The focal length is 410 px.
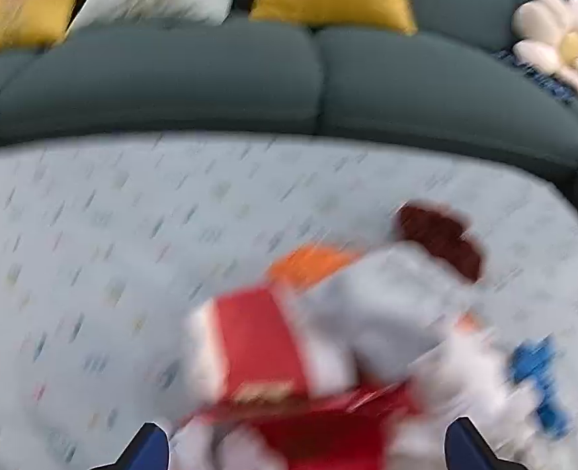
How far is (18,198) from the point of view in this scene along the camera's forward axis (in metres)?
0.340

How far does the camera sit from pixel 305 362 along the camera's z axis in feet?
0.703

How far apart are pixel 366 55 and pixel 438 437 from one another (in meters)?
0.848

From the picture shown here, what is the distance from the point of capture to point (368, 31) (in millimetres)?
968

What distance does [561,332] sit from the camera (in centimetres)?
28.8

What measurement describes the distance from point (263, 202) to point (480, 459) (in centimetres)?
30.0

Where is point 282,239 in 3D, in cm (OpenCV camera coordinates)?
(-0.6, 0.4, 33.0)

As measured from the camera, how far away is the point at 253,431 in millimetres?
183

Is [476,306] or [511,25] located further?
[511,25]

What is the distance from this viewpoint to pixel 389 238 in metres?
0.344

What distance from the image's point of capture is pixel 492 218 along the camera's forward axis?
0.389m

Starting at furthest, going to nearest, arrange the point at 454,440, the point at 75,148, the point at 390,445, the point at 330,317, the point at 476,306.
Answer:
the point at 75,148, the point at 476,306, the point at 330,317, the point at 390,445, the point at 454,440

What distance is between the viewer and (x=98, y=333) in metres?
0.248

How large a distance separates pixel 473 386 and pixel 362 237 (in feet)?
0.579

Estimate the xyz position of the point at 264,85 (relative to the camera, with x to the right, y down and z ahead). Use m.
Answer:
(-0.048, -0.293, 0.758)

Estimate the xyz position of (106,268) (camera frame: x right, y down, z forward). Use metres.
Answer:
(-0.139, 0.021, 0.289)

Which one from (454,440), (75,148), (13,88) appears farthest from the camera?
(13,88)

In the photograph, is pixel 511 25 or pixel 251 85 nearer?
pixel 251 85

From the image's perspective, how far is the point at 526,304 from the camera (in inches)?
12.04

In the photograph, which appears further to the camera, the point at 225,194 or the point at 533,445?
the point at 225,194

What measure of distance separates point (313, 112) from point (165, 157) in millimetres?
452

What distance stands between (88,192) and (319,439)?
0.300 m

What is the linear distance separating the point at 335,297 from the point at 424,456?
0.101 metres
